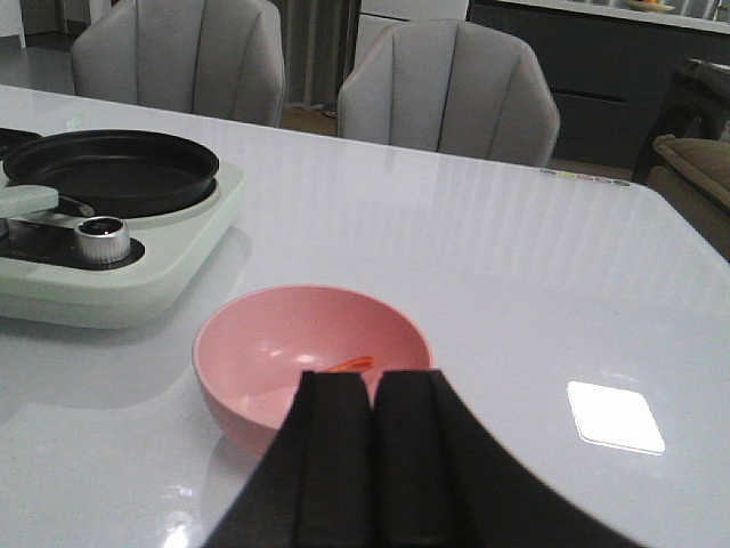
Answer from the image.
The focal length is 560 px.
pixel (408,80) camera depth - 126.4 centimeters
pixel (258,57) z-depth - 123.5 centimeters
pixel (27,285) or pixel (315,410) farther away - Pixel (27,285)
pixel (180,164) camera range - 53.3 centimeters
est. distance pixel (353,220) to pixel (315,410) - 52.4 centimeters
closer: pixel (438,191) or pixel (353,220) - Pixel (353,220)
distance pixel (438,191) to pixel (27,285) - 50.5 centimeters
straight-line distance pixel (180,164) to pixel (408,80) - 84.2 centimeters
